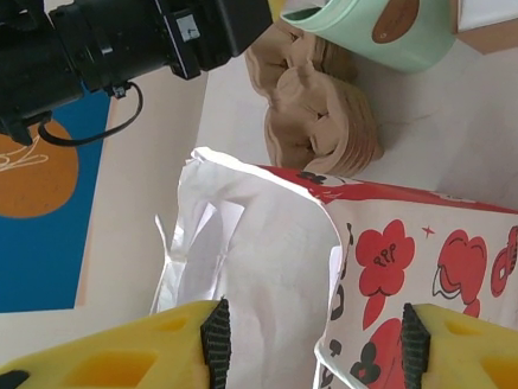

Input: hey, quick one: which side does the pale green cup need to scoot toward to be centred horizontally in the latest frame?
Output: left
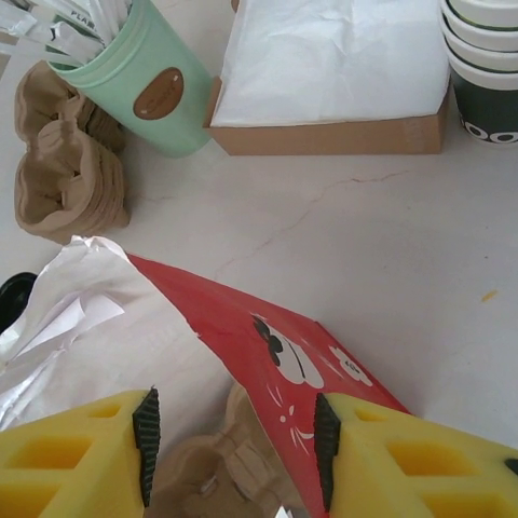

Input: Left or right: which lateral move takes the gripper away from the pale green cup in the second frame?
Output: right
